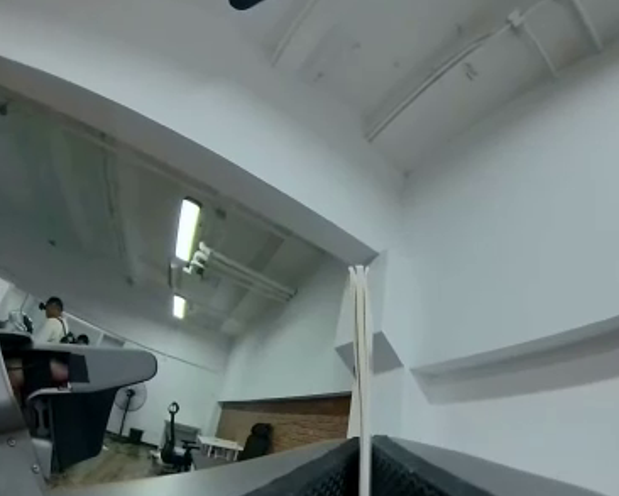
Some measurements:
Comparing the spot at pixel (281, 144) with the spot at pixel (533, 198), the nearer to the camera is the spot at pixel (533, 198).
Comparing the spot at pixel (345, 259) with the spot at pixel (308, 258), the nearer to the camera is the spot at pixel (345, 259).
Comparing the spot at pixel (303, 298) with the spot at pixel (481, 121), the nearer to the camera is the spot at pixel (481, 121).
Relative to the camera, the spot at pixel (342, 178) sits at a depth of 1.62 m.
